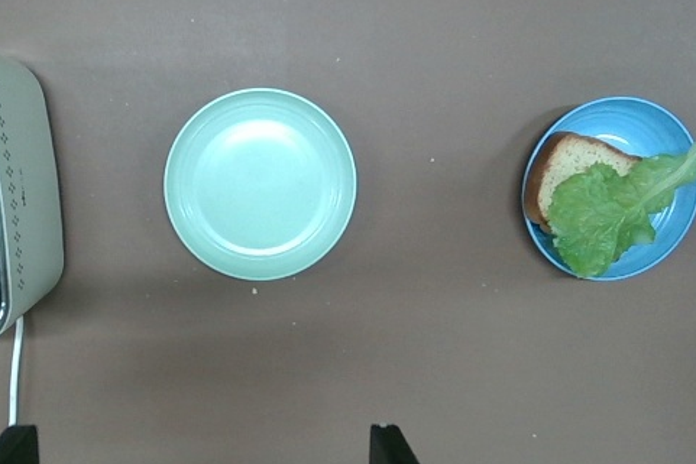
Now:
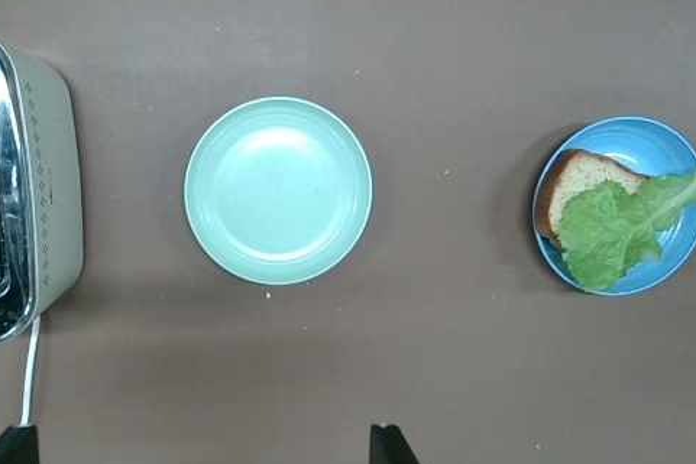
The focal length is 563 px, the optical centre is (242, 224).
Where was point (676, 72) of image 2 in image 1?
[666, 50]
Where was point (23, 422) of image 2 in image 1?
[17, 425]
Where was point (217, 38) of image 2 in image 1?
[193, 29]
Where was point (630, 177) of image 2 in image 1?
[621, 158]
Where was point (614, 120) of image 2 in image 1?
[604, 101]
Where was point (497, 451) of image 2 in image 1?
[492, 442]
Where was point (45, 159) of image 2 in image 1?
[15, 160]
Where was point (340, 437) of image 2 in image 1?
[333, 432]
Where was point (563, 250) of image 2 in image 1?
[554, 236]
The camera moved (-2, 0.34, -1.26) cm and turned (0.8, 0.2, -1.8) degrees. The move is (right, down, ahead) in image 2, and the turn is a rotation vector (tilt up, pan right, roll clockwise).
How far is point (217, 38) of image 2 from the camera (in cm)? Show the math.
Match in image 1: (193, 29)
Lens distortion: small
Corrected for the turn = (193, 29) rotated by (-0.8, -0.2, 1.8) degrees = (197, 36)
Shift in x = 197 - 217 = -20 px
Pixels from centre = 197 - 242 = -45 px
Depth = (focal length * move right - pixels from centre * move ahead) / shift = (563 * (-2) - (-45) * (-1.26)) / (-20) = (-1126 - 56.7) / (-20) = -1182.7 / (-20) = 59.1 cm
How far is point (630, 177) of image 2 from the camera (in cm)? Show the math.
Match in image 1: (621, 158)
Lens distortion: small
Corrected for the turn = (621, 158) rotated by (-0.8, -0.2, 1.8) degrees = (619, 178)
Shift in x = 619 - 630 = -11 px
Pixels from centre = 619 - 242 = 377 px
Depth = (focal length * move right - pixels from centre * move ahead) / shift = (563 * (-2) - 377 * (-1.26)) / (-11) = (-1126 - (-475.02)) / (-11) = -650.98 / (-11) = 59.2 cm
